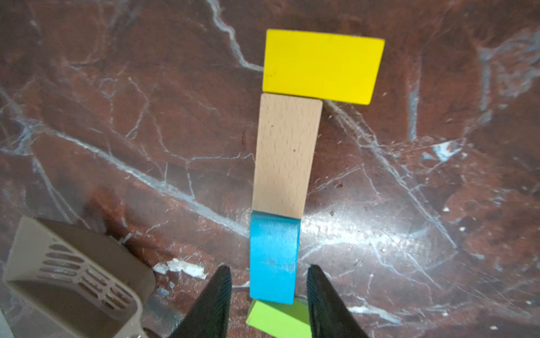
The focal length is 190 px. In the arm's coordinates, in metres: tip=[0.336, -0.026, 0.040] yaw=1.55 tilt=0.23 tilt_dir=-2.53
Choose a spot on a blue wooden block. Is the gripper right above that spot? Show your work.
Blue wooden block: pixel (274, 233)
Where the gripper would land: (273, 248)
Gap right in the image ~ 0.001 m
Gap up in the image ~ 0.010 m
Image right, in the arm's axes = (cos(yaw), sin(yaw)) = (cos(1.55), sin(1.55)) = (0.021, 1.000)
Image up, in the arm's axes = (-sin(yaw), cos(yaw)) = (-1.000, 0.021)
Move = gap right * image right + gap up * image up = 0.001 * (0.021, 1.000) + 0.010 * (-1.000, 0.021) = (-0.010, 0.001) m
Goal = tip + move = (0.336, -0.026) + (-0.010, 0.001) = (0.326, -0.025) m
Distance to move = sqrt((-0.010)**2 + 0.001**2) = 0.010 m
Lined up (within 0.02 m)? 0.010 < 0.02, so yes
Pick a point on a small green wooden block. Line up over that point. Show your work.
Small green wooden block: pixel (280, 319)
Where the gripper would land: (273, 248)
Gap right in the image ~ 0.004 m
Gap up in the image ~ -0.058 m
Image right, in the arm's axes = (cos(yaw), sin(yaw)) = (cos(1.55), sin(1.55)) = (0.021, 1.000)
Image up, in the arm's axes = (-sin(yaw), cos(yaw)) = (-1.000, 0.021)
Move = gap right * image right + gap up * image up = 0.004 * (0.021, 1.000) + (-0.058) * (-1.000, 0.021) = (0.058, 0.003) m
Goal = tip + move = (0.336, -0.026) + (0.058, 0.003) = (0.394, -0.023) m
Distance to move = sqrt(0.058**2 + 0.003**2) = 0.058 m
Lined up already (within 0.02 m)? 0.058 >= 0.02, so no
